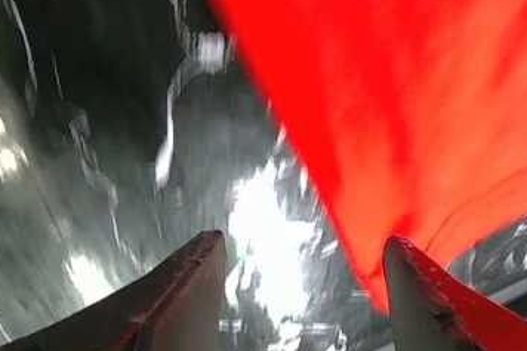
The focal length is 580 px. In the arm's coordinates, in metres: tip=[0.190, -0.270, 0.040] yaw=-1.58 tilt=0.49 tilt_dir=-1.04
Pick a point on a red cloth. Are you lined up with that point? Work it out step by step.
Red cloth: at (484, 8)
Where the gripper would land: (263, 184)
Error right in the picture ≈ 0.067 m
Error up in the picture ≈ 0.047 m
Picture right, in the arm's axes = (cos(yaw), sin(yaw)) = (cos(-1.58), sin(-1.58)) = (-0.009, -1.000)
Picture up, in the arm's axes = (-sin(yaw), cos(yaw)) = (1.000, -0.009)
Move = error right × picture right + error up × picture up = 0.067 × (-0.009, -1.000) + 0.047 × (1.000, -0.009) = (0.046, -0.067) m
Target = tip + move = (0.190, -0.270) + (0.046, -0.067) = (0.236, -0.337) m
Distance to move = √(0.046² + (-0.067)²) = 0.081 m
Lined up (within 0.02 m)? 0.081 ≥ 0.02, so no
